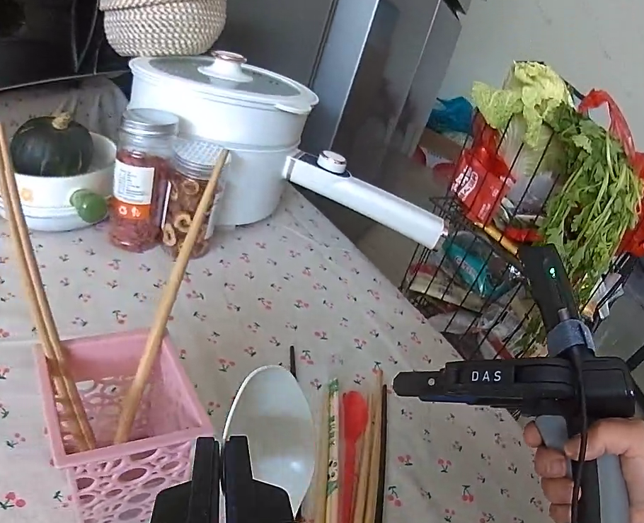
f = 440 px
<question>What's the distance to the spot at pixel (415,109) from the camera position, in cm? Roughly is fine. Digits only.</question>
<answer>128</answer>
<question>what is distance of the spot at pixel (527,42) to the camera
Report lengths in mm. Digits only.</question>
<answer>2518</answer>
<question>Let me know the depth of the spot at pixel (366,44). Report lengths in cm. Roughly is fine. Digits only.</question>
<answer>68</answer>
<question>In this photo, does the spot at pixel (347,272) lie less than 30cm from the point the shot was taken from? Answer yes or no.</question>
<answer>No</answer>
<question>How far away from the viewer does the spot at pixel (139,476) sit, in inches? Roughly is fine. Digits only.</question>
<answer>7</answer>
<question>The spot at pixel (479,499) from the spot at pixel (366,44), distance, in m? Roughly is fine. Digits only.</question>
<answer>0.67</answer>
